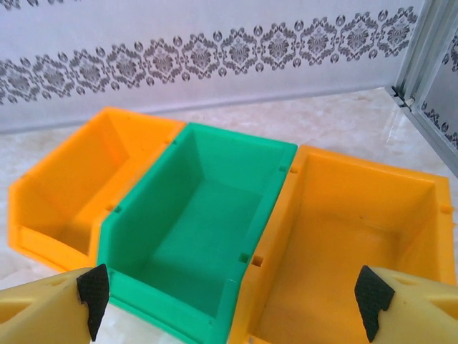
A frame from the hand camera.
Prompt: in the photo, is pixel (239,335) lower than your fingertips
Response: Yes.

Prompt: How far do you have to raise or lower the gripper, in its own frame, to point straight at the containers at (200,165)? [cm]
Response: The gripper's vertical error to the containers at (200,165), expressed in its own frame, is 6.1 centimeters down.

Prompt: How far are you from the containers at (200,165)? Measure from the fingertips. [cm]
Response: The fingertips are 24.4 centimeters from the containers at (200,165).

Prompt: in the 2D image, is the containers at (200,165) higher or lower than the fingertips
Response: In the 2D image, the containers at (200,165) appears higher than the fingertips.

